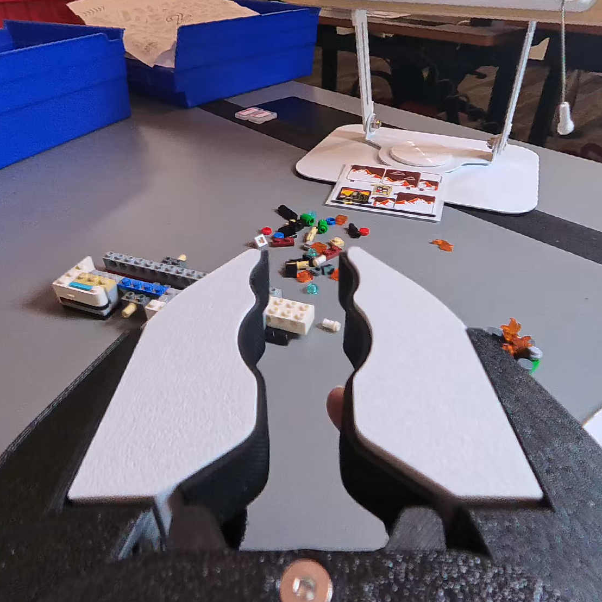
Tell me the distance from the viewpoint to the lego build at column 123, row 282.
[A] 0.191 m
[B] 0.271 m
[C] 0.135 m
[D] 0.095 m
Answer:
[B] 0.271 m
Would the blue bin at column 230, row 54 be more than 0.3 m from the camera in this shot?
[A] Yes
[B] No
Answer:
[A] Yes
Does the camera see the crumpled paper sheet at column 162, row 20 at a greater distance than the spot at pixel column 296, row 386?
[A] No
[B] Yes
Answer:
[B] Yes
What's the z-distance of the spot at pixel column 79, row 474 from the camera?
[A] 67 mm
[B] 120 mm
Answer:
[A] 67 mm
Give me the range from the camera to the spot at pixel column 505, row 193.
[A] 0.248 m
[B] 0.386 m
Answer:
[B] 0.386 m
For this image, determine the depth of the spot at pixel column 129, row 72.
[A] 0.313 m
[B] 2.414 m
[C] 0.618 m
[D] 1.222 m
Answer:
[C] 0.618 m
